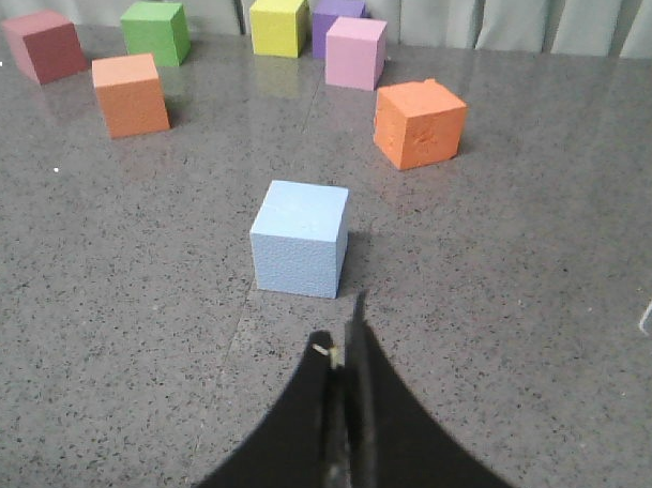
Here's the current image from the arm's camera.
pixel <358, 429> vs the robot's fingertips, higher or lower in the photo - Lower.
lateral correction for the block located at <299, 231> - Left.
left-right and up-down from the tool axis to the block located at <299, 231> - Left by 3 cm, down by 6 cm.
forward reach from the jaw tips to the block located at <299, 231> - 23 cm.
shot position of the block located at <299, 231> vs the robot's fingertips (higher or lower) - Higher.
